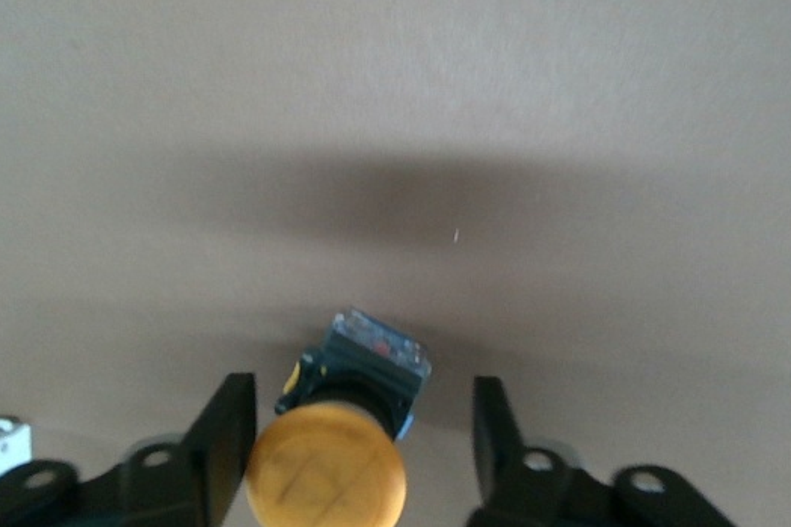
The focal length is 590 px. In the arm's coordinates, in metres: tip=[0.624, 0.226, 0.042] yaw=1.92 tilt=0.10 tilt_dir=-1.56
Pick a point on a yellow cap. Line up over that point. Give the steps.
Yellow cap: pixel (323, 474)
Going straight down, the gripper lands at: (368, 406)
Gap right in the image ≈ -0.006 m
Gap up in the image ≈ -0.001 m
Image right, in the arm's axes = (cos(yaw), sin(yaw)) = (cos(1.92), sin(1.92)) = (-0.342, 0.940)
Image up, in the arm's axes = (-sin(yaw), cos(yaw)) = (-0.940, -0.342)
Move = gap right × image right + gap up × image up = -0.006 × (-0.342, 0.940) + (-0.001) × (-0.940, -0.342) = (0.003, -0.005) m
Goal = tip + move = (0.624, 0.226) + (0.003, -0.005) = (0.627, 0.221) m
Length of the move = √(0.003² + (-0.005)²) = 0.006 m
Lined up already (within 0.02 m)? 0.006 < 0.02, so yes
